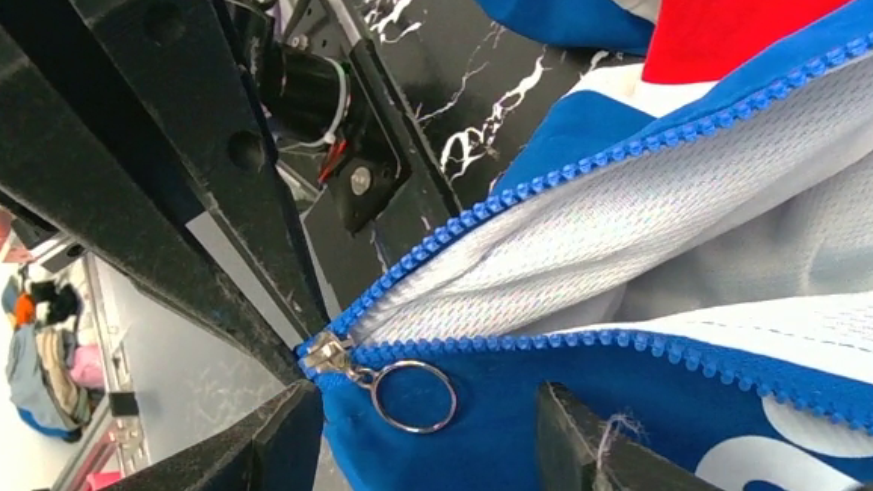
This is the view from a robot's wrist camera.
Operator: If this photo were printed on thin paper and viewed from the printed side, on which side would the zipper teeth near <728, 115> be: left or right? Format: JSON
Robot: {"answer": "right"}
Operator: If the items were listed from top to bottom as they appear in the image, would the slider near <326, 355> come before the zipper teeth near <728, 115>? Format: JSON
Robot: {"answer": "no"}
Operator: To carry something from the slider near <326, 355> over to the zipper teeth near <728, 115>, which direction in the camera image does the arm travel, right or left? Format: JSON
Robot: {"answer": "right"}
